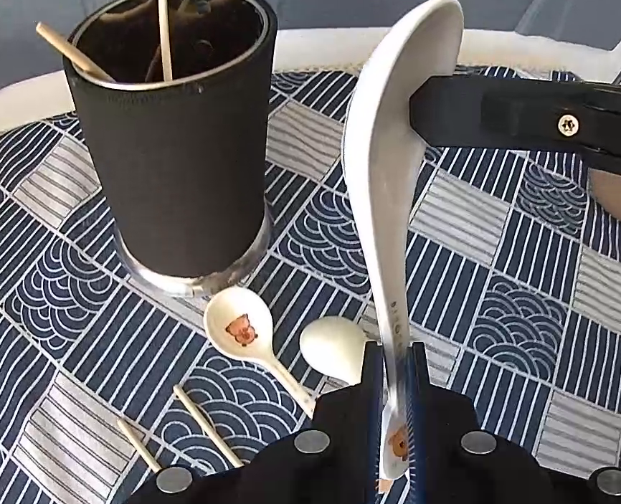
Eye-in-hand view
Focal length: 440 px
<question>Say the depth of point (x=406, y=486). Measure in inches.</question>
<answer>roughly 9.3 in</answer>
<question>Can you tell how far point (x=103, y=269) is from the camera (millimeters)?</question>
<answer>roughly 293 mm</answer>
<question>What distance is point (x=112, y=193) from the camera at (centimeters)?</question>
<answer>roughly 22.4 cm</answer>
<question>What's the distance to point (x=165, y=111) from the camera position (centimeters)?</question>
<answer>roughly 16.9 cm</answer>
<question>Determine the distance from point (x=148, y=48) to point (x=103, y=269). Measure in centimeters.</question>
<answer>roughly 15.3 cm</answer>
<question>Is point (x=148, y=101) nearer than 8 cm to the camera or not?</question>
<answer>no</answer>
